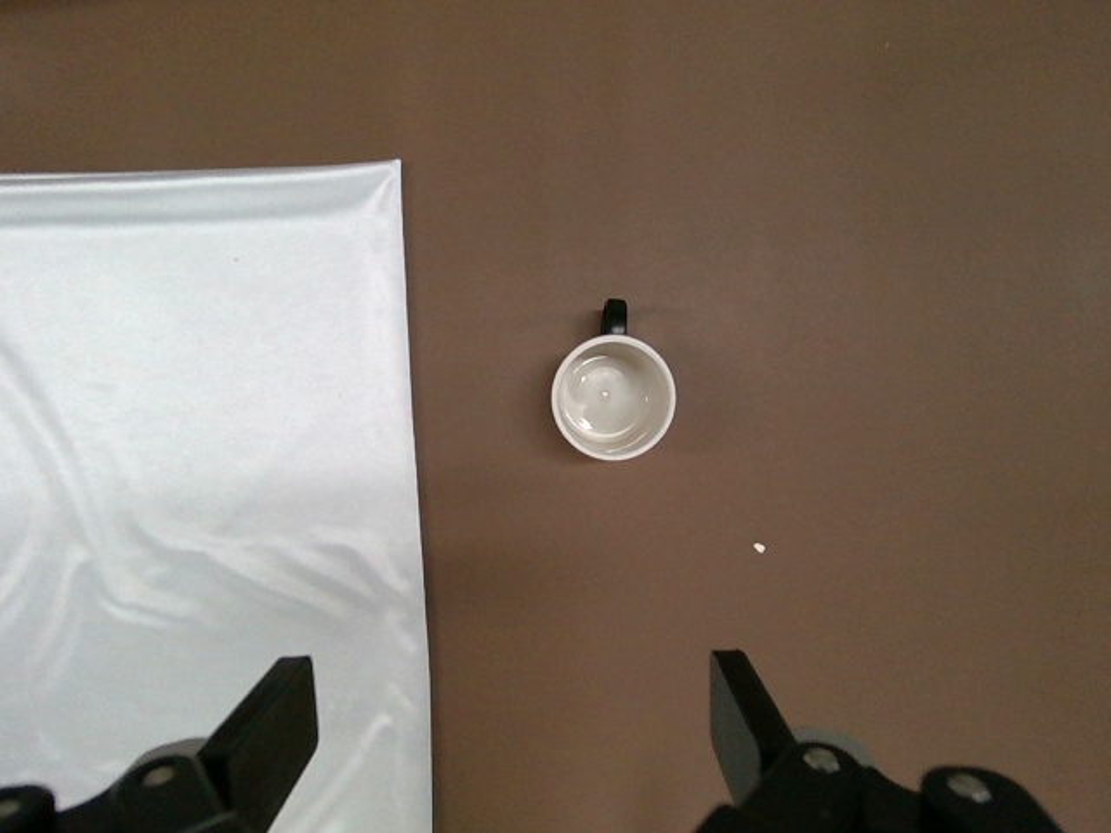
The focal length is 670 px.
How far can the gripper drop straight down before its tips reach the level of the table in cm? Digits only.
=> 43.3
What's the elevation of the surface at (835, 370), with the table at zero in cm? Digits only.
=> 0.0
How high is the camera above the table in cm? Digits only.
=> 59.3
